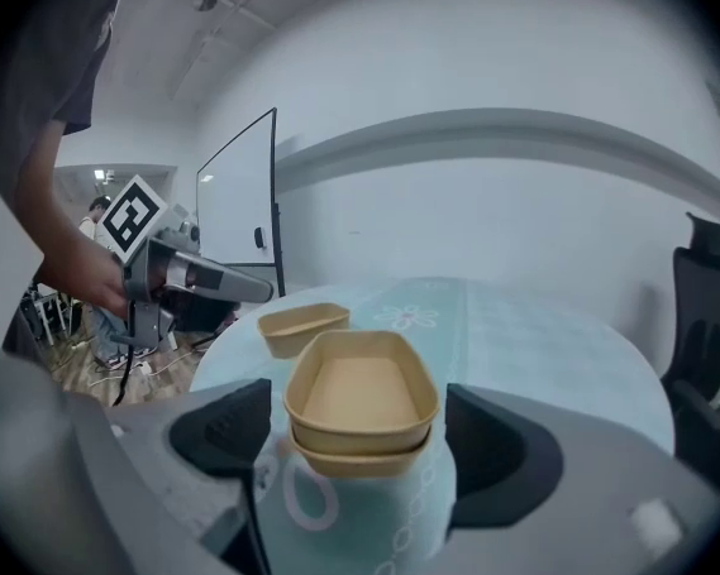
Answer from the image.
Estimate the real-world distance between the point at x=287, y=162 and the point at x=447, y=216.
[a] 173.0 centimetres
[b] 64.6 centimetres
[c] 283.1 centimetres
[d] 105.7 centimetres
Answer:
d
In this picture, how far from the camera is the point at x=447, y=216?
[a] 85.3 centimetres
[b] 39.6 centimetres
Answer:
a
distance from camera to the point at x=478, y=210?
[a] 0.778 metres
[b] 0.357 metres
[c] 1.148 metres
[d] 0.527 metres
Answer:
a
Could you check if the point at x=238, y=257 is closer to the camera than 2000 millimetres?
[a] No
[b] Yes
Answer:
b
